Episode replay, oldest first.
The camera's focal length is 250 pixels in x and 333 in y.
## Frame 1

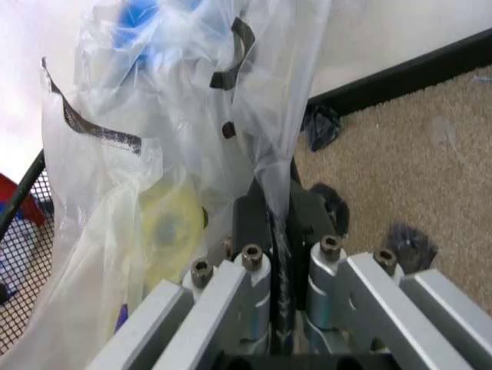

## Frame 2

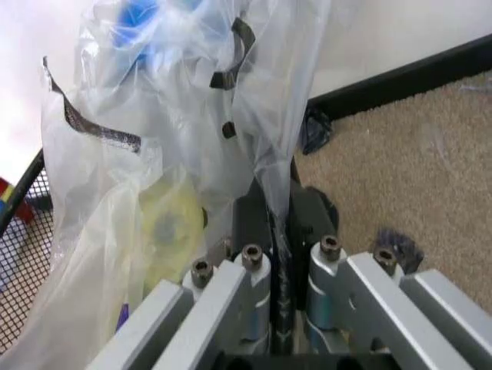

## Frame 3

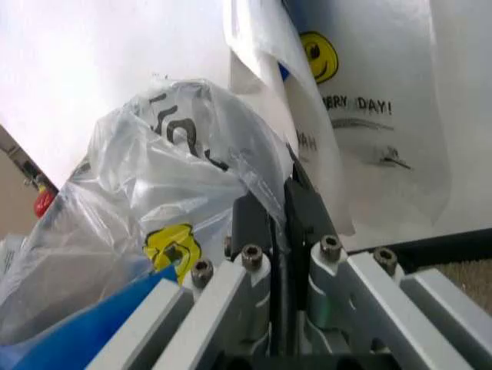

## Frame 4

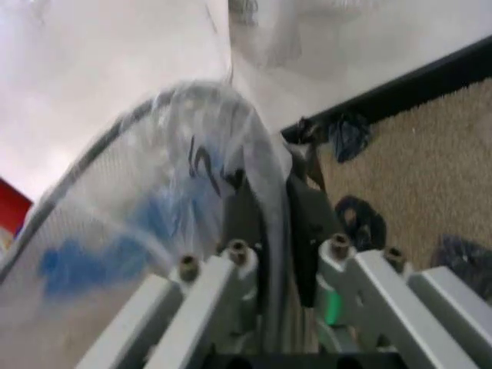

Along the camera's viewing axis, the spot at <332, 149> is 44 centimeters out.
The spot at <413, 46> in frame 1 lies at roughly 39 centimeters from the camera.
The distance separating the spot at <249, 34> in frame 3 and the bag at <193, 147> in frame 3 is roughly 17 centimeters.
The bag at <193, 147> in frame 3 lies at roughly 15 centimeters from the camera.
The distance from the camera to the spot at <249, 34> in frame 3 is 27 centimeters.
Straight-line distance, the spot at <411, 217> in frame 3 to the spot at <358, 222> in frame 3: 9 centimeters.
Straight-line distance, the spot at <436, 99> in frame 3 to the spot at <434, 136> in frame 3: 4 centimeters.
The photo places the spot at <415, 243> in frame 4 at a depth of 31 centimeters.
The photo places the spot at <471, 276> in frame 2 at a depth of 31 centimeters.
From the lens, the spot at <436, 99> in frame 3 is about 27 centimeters away.
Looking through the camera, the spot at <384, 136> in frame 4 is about 40 centimeters away.
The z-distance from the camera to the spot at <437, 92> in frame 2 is 42 centimeters.
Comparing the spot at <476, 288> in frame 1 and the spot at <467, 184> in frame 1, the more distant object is the spot at <467, 184> in frame 1.
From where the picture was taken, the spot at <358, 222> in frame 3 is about 46 centimeters away.
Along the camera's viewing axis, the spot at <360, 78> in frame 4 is 39 centimeters out.
